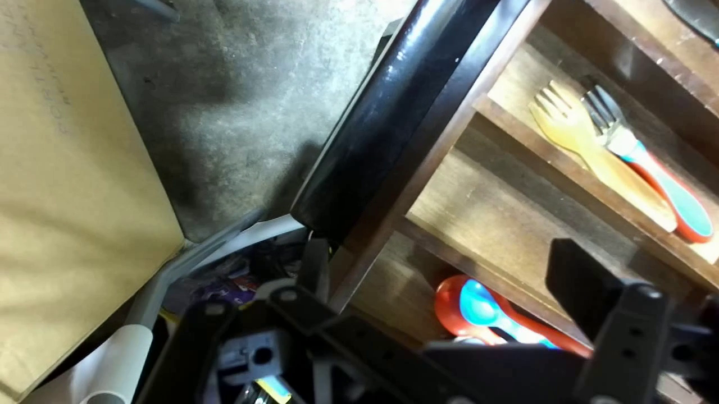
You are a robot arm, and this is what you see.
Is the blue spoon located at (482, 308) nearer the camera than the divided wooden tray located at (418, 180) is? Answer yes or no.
No.
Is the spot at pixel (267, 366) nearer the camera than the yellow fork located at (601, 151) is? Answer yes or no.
Yes.
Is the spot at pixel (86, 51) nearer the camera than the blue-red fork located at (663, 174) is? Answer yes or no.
No.
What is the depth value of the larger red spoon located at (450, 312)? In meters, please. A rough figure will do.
0.25 meters.
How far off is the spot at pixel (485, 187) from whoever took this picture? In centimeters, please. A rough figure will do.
25 centimeters.
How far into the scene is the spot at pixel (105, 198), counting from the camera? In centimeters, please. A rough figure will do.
35 centimeters.
